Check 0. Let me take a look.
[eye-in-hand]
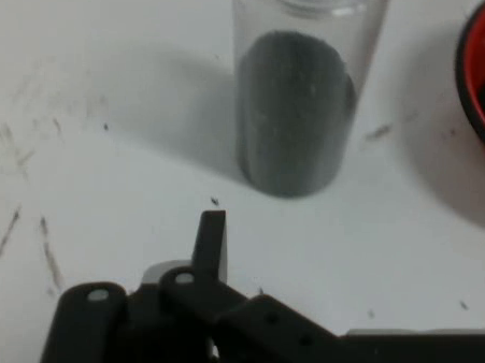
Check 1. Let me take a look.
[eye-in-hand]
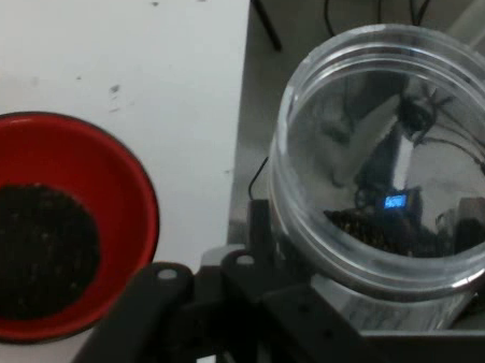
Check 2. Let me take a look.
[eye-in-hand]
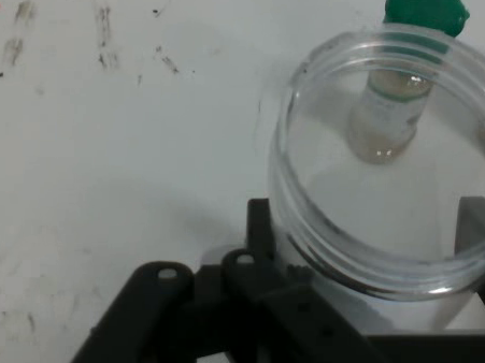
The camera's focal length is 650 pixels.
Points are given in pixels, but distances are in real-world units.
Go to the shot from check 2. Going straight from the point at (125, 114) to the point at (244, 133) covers 6.8 centimetres.
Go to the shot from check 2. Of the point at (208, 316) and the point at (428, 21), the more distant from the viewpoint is the point at (428, 21).
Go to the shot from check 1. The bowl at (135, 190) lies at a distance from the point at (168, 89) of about 13.2 centimetres.
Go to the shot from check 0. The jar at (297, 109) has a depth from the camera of 28.7 centimetres.
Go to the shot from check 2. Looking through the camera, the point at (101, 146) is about 35.8 centimetres away.
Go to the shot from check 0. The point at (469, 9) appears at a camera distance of 43.4 centimetres.
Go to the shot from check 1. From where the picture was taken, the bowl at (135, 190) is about 45.0 centimetres away.
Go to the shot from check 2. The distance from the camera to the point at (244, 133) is 36.6 centimetres.
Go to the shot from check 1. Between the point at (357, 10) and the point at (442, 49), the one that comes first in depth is the point at (442, 49).
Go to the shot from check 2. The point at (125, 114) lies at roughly 36.9 centimetres from the camera.
